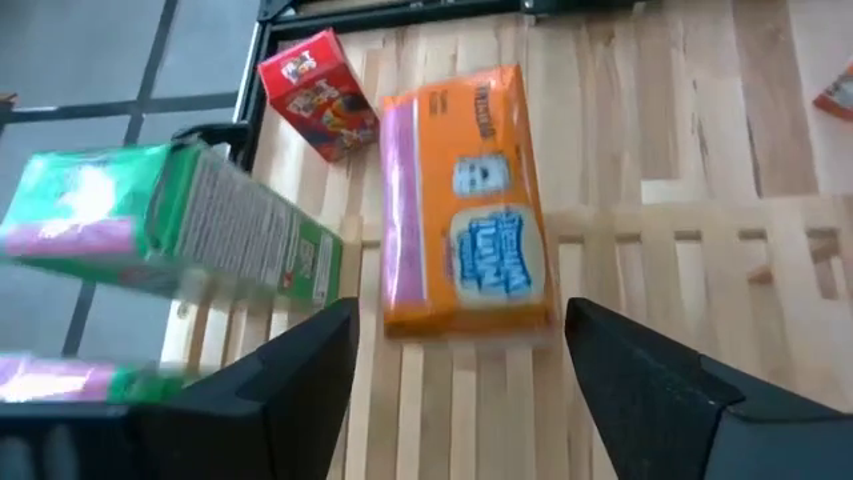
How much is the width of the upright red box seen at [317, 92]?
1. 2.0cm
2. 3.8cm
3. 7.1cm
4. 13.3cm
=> 3
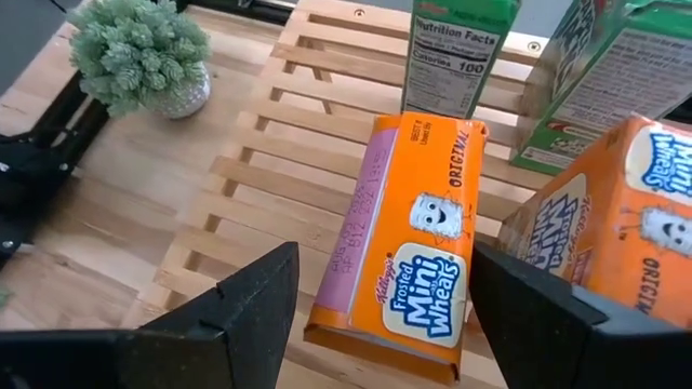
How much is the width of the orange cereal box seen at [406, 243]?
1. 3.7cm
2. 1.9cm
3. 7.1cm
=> 1
